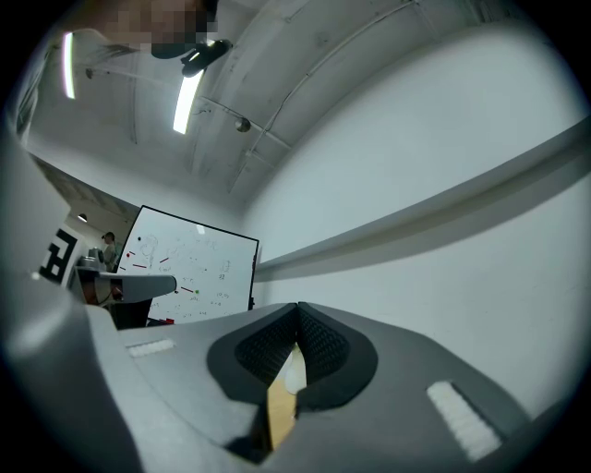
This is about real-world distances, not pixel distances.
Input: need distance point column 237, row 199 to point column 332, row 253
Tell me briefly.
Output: I'd say 2.54 metres.
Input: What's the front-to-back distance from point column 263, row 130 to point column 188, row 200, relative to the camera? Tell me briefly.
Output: by 0.69 metres
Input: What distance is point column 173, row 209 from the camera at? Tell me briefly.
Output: The camera is 1.93 metres from point column 173, row 209.
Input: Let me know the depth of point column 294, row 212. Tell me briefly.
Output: Approximately 1.09 metres.
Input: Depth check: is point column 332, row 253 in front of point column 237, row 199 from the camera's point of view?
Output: Yes
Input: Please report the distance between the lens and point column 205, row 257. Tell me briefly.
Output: It's about 1.04 metres away.
